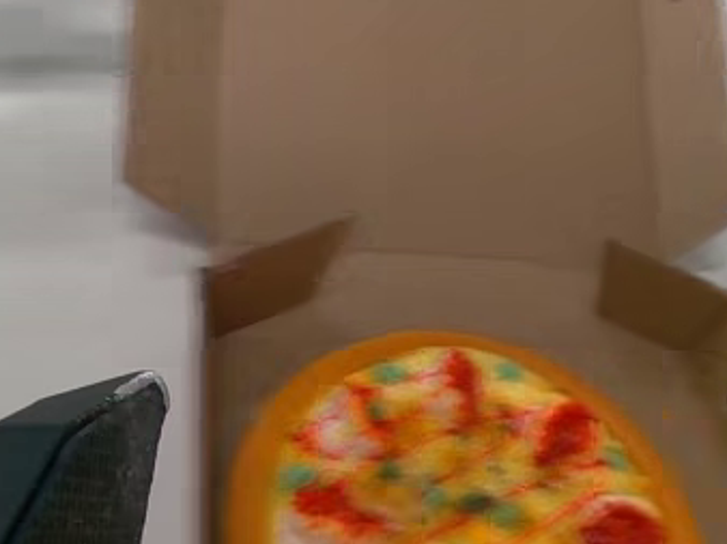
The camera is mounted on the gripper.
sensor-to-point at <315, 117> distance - 0.369m
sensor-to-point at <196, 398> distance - 0.313m
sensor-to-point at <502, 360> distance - 0.327m
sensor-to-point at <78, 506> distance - 0.073m
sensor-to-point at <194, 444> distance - 0.302m
